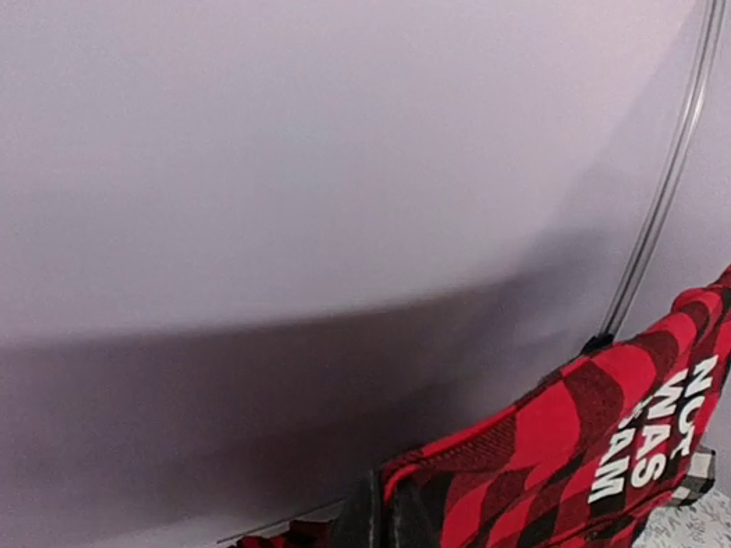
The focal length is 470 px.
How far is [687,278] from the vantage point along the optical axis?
0.75 metres

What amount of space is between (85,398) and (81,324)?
0.06 metres

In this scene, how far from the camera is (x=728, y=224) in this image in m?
0.68

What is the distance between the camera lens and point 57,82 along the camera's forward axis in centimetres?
20.1

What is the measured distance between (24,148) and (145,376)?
0.18 m

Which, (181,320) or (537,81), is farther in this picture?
(537,81)

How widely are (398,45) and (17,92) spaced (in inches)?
9.96

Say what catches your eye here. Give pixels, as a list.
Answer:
- shirt [594, 438]

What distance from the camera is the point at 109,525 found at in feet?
1.15

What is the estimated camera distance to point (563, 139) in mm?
493

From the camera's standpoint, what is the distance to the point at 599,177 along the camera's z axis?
585 mm

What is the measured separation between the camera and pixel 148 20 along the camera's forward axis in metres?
0.21

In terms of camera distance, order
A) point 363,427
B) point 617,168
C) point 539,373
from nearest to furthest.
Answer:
point 363,427, point 617,168, point 539,373

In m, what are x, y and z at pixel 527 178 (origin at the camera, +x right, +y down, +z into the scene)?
(0.173, -0.101, 0.481)

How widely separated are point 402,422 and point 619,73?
1.702ft

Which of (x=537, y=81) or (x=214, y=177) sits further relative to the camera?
(x=537, y=81)

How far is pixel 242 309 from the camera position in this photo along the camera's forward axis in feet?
1.12

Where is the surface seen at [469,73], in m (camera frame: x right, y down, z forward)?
(0.086, -0.168, 0.366)
